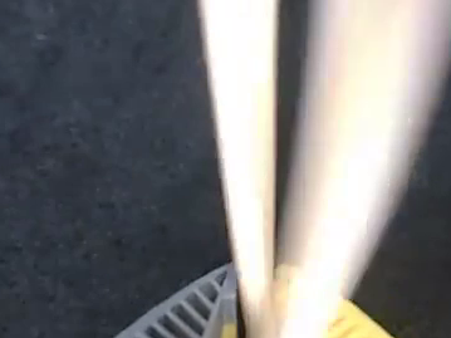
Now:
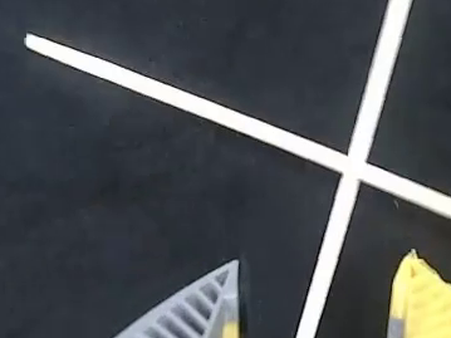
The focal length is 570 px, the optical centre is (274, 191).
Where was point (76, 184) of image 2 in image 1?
out of view
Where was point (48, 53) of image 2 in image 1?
out of view
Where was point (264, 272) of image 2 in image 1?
out of view
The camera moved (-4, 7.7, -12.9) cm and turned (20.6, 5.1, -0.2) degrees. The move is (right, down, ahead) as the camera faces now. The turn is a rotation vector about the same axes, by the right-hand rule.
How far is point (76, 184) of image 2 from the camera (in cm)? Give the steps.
Match in image 1: out of view, so can't triangulate
Depth: about 18.8 cm
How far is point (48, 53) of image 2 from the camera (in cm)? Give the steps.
Match in image 1: out of view, so can't triangulate
Depth: about 18.4 cm
